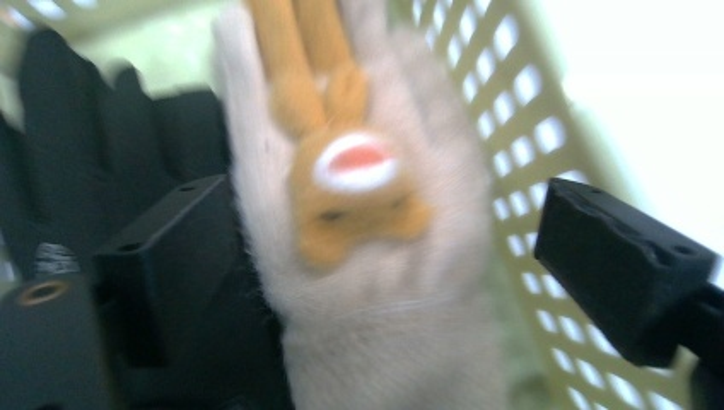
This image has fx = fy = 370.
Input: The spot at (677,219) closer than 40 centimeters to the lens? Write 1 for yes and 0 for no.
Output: 1
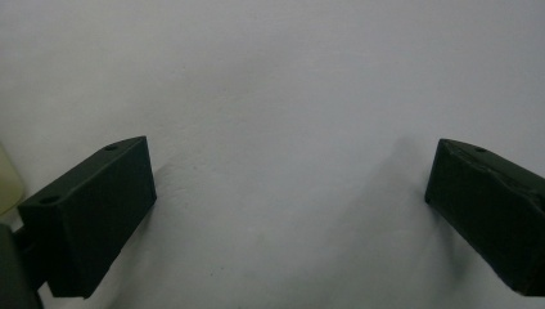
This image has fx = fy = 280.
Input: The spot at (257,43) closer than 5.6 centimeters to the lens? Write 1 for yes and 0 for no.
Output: 0
